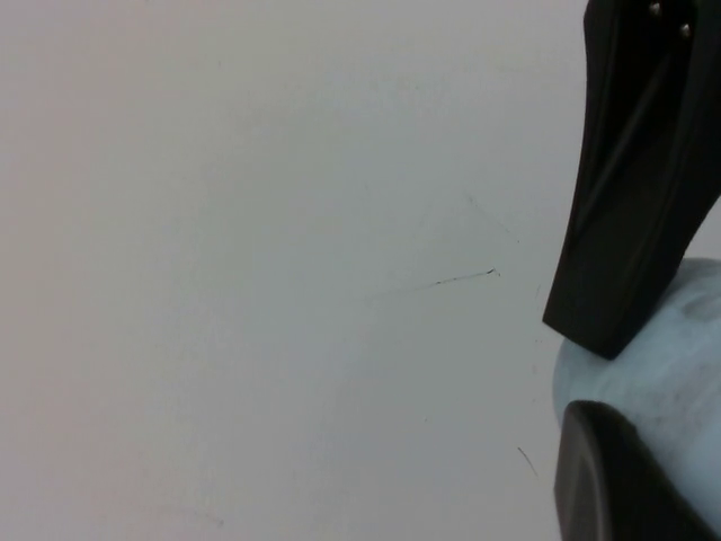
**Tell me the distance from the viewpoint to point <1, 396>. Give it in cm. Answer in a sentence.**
It's roughly 32.2 cm from the lens.

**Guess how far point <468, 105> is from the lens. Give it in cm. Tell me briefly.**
Roughly 34.3 cm from the viewpoint.

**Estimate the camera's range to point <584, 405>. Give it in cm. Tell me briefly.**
11.2 cm or so.

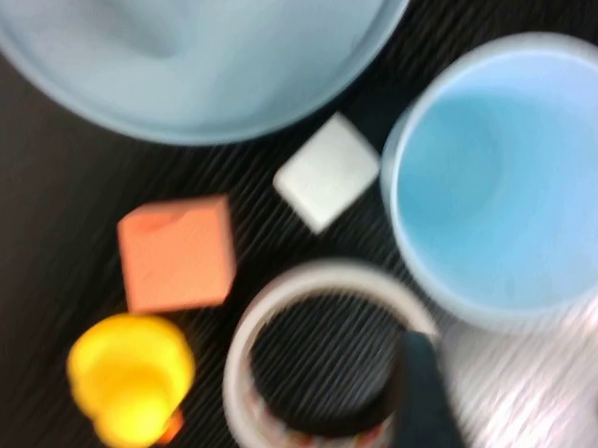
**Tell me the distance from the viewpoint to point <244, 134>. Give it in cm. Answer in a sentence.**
It's roughly 25.0 cm from the lens.

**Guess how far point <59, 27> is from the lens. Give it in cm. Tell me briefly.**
Roughly 24.7 cm from the viewpoint.

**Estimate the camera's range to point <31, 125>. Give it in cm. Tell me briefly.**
25.5 cm or so.

